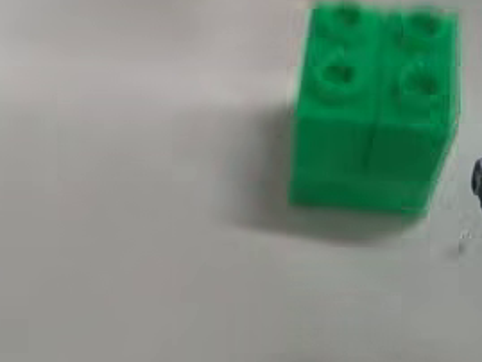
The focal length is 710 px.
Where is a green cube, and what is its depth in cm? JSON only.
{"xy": [377, 108], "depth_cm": 13.7}
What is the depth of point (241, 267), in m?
0.15
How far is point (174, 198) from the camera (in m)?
0.16
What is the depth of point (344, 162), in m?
0.15
